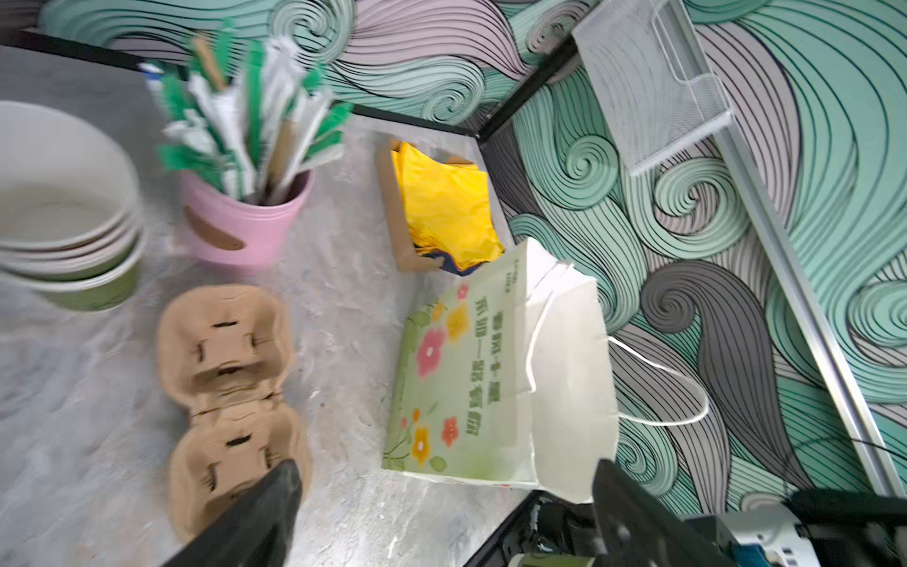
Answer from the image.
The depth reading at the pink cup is 301 millimeters.
